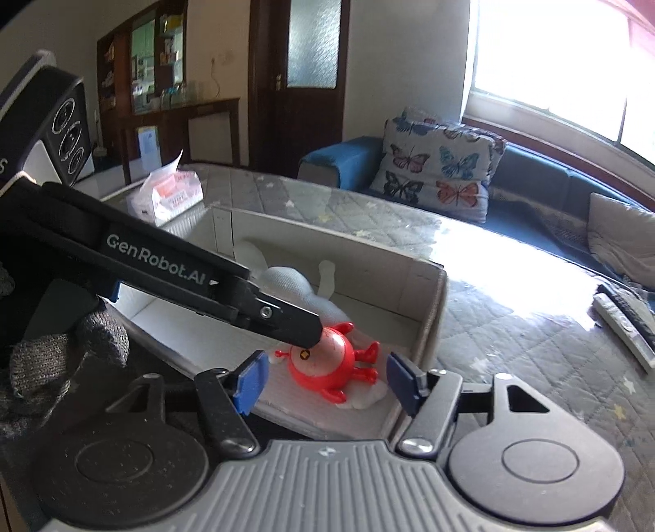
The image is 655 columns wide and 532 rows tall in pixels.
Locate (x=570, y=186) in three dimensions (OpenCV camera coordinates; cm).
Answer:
(139.6, -55.6, 125.9)

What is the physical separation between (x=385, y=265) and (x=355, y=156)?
47.93 inches

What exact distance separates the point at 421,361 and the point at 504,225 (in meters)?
1.421

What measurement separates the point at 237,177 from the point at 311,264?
17.99 inches

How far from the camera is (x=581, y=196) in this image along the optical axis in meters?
1.244

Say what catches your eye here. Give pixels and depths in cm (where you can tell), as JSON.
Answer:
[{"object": "dark door", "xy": [303, 82], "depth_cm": 212.3}, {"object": "tissue pack", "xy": [168, 192], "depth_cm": 45.4}, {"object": "box wall", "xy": [430, 310]}, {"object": "toy", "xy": [327, 364], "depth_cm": 20.8}]

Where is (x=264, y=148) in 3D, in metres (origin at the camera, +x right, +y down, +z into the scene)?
(-0.535, -1.165, 2.408)

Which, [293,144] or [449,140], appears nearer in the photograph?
[449,140]

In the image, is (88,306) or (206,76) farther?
(206,76)

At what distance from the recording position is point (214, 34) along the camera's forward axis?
1.824 metres

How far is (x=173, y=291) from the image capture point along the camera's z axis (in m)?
0.099

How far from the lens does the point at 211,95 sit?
218.5 centimetres

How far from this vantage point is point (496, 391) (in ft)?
0.244

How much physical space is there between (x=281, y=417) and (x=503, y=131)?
2.239 metres

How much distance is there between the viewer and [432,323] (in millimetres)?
222

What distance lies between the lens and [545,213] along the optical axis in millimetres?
1371

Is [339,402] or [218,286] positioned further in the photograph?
[339,402]

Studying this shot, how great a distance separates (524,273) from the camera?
1.347 feet
